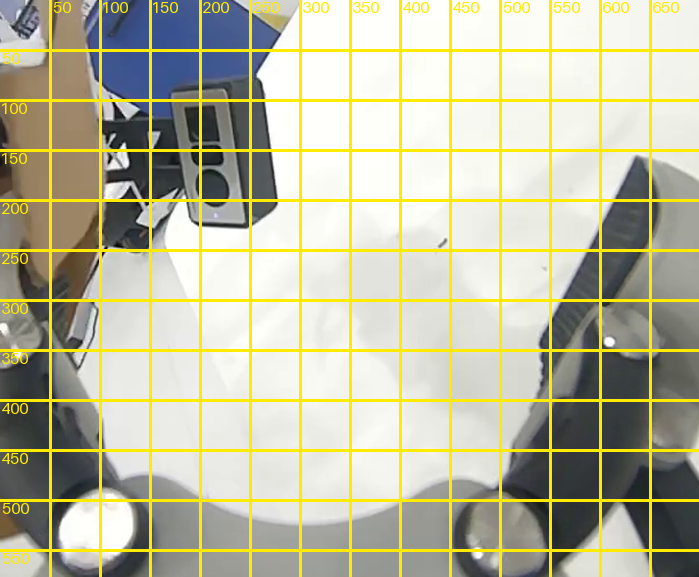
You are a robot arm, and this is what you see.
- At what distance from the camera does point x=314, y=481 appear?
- 15.0 inches
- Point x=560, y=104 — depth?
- 13.5 inches
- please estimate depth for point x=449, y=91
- 16.6 inches
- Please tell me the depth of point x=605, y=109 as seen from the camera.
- 12.6 inches
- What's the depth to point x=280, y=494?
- 15.8 inches
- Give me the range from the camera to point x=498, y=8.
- 16.4 inches
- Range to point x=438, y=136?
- 16.2 inches
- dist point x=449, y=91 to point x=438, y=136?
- 1.6 inches
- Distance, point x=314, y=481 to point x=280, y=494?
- 1.3 inches
